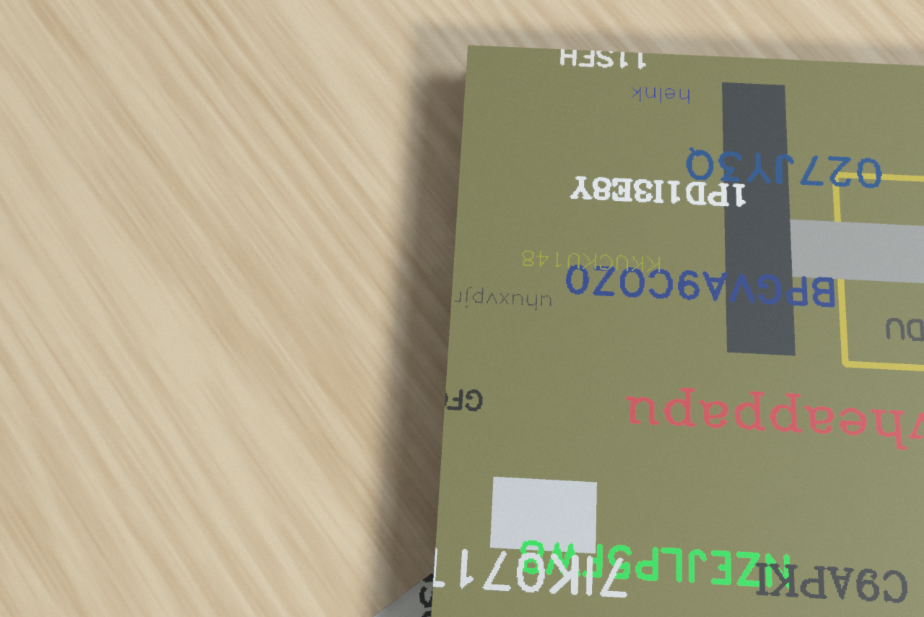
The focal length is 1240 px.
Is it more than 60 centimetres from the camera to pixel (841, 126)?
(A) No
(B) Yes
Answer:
A
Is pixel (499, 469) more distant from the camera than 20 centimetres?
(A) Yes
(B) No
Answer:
A
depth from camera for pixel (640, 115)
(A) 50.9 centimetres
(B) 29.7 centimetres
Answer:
B
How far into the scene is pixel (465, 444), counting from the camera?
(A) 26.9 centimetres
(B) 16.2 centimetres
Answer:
A
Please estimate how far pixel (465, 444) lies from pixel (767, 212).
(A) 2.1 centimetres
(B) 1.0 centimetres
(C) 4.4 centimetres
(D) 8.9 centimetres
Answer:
D
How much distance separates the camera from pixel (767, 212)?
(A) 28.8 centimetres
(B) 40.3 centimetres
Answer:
A
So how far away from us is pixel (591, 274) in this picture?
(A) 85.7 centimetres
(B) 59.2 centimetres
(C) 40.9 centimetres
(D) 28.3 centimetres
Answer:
D
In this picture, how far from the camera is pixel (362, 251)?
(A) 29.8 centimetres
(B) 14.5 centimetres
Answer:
A
